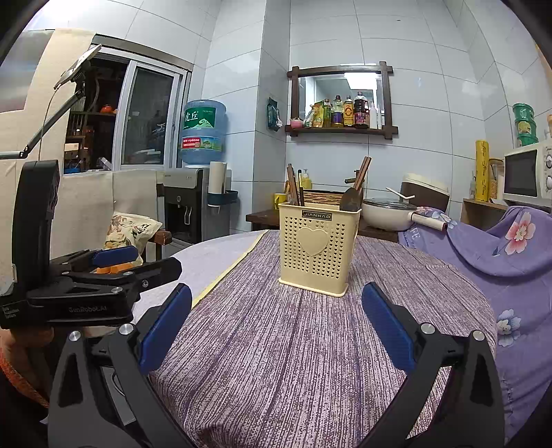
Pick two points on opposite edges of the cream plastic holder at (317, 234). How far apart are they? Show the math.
Physical span ≈ 13.2 cm
Opposite edges: (280, 241), (352, 253)
Span in pixels = √((352 − 280)² + (253 − 241)²) = 73 px
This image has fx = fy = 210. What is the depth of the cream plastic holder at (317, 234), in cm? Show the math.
Depth = focal length × physical span ÷ span in pixels = 210 × 13.2 ÷ 73 = 38.0 cm
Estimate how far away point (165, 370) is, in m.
0.167
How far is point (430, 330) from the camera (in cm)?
6.0
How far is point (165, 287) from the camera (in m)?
0.351
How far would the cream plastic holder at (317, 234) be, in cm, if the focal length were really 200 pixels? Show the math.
Depth = focal length × physical span ÷ span in pixels = 200 × 13.2 ÷ 73 = 36.2 cm
